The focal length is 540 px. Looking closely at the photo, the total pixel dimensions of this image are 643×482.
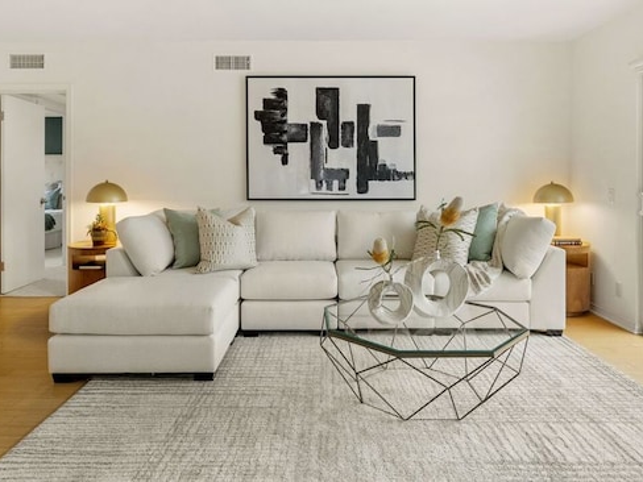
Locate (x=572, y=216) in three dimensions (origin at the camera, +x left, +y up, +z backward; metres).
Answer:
(-2.34, 0.23, -4.87)

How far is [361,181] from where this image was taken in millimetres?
5009

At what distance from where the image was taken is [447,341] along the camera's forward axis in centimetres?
264

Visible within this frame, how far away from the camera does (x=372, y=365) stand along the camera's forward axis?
10.3ft

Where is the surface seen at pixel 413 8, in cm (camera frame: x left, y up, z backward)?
(-70, 176, -405)

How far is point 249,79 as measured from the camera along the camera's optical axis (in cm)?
500

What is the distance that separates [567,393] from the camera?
2653mm

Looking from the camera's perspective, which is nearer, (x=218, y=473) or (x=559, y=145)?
(x=218, y=473)

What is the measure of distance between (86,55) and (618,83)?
462 cm

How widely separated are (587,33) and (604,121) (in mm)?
879

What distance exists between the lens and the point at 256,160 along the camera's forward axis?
504 cm

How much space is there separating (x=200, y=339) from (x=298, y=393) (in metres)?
0.63

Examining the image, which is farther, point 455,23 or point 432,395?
point 455,23

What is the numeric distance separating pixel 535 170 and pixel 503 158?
320mm

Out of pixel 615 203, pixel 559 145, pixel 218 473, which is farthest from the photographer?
pixel 559 145

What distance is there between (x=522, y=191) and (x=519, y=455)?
11.2 feet

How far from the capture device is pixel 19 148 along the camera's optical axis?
5.69 m

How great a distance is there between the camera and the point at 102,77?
5.12 metres

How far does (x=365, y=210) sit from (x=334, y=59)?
1414mm

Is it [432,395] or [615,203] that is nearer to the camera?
[432,395]

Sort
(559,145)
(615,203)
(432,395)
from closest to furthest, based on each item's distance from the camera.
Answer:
(432,395) < (615,203) < (559,145)

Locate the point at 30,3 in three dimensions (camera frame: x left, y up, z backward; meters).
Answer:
(2.11, 1.73, -4.10)

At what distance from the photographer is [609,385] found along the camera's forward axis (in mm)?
2743
